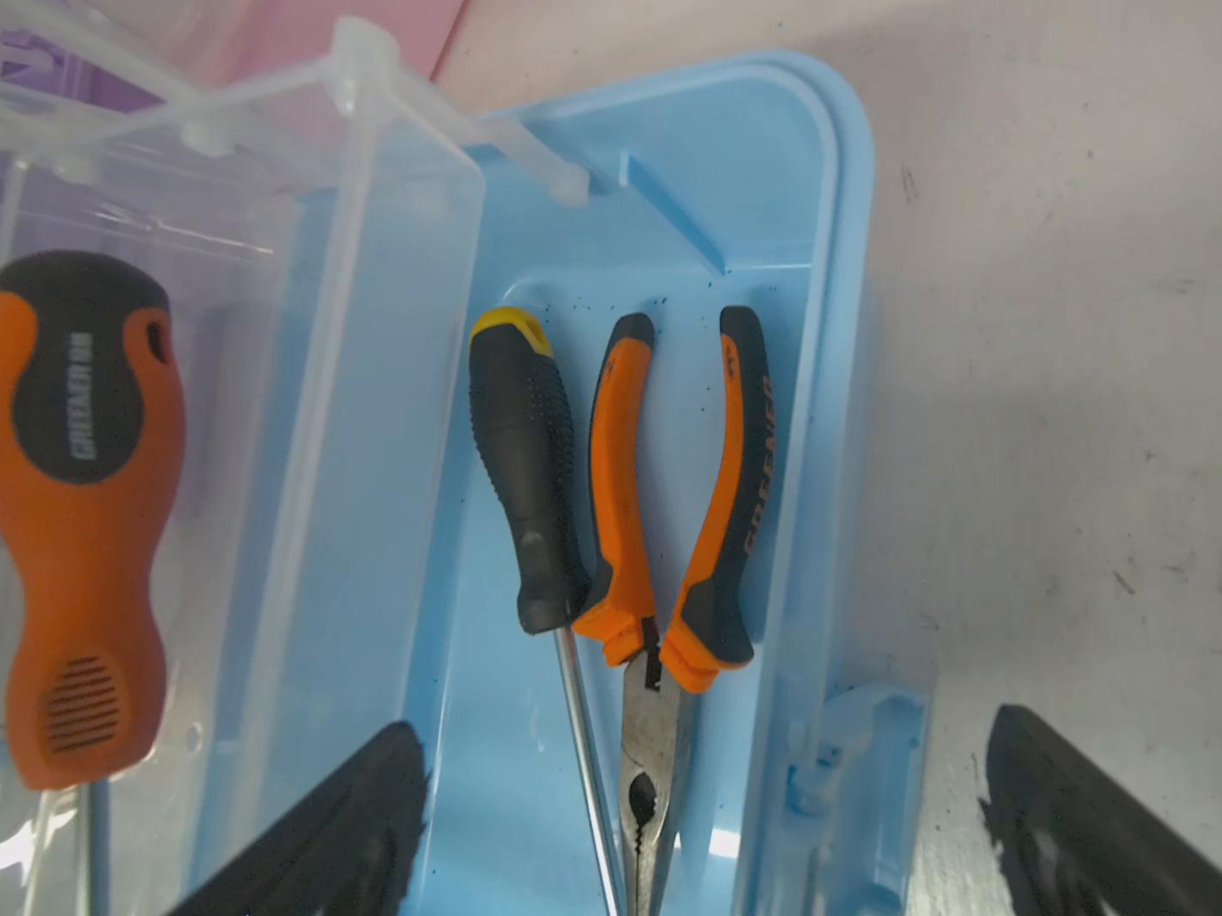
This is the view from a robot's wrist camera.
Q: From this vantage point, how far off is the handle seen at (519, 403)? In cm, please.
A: 17.9 cm
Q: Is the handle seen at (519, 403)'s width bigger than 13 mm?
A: yes
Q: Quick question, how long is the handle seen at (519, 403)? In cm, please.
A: 9.6 cm
